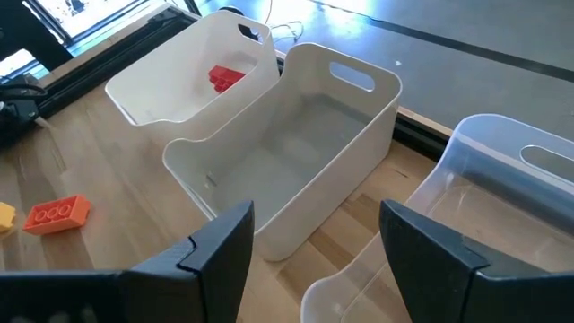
Cam-frame gripper up/down to face the orange block @ (56, 215): down
the orange block @ (56, 215) left or right of hand: left
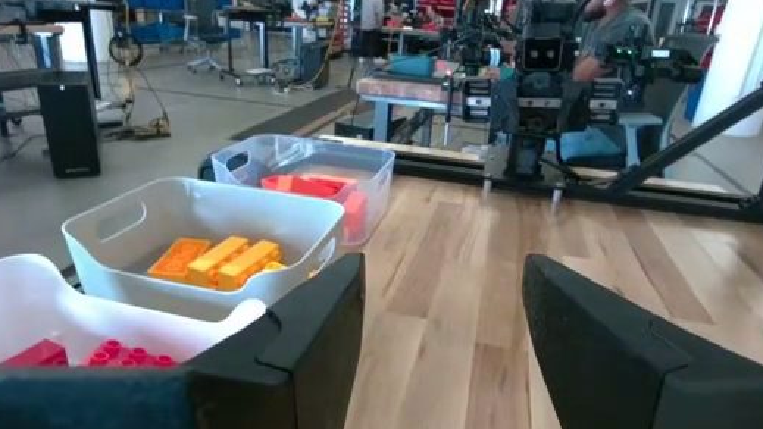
Cam-frame gripper up/down to face the red block @ (47, 353): down
the orange block @ (260, 250) left or right of hand: left
